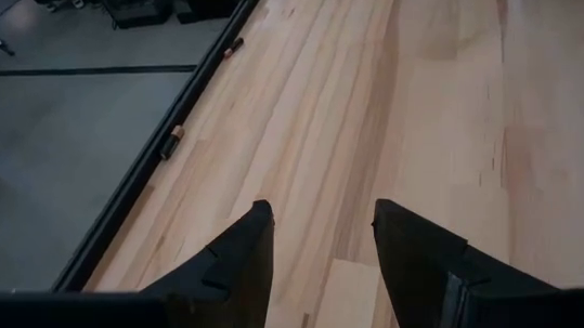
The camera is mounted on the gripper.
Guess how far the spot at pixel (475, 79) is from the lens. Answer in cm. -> 38.9 centimeters
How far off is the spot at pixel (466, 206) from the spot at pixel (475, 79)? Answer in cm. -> 16.2 centimeters
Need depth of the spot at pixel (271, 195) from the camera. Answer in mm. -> 372 millimeters
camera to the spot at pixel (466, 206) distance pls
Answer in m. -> 0.308 meters
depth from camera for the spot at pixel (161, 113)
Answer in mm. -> 1959 millimeters
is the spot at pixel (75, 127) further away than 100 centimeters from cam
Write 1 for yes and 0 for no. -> 1
